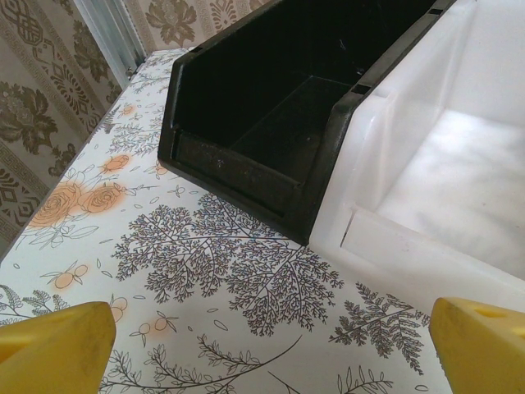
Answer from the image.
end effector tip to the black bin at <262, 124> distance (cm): 19.9
